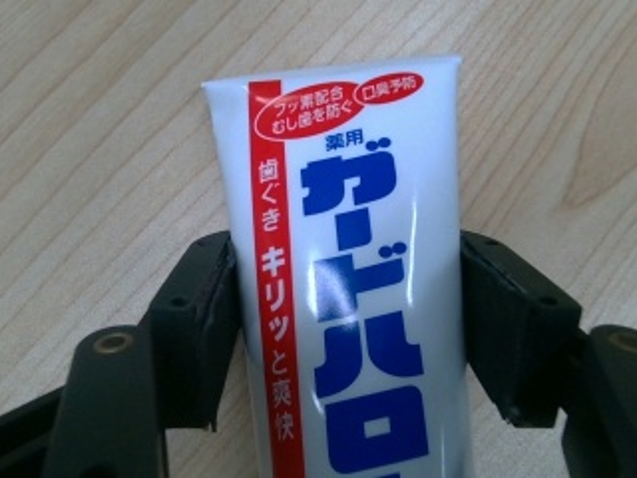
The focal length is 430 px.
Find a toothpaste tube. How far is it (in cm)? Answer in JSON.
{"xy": [335, 134], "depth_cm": 9.3}
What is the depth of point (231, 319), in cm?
8.4
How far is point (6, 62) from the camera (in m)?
0.116
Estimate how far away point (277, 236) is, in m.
0.088
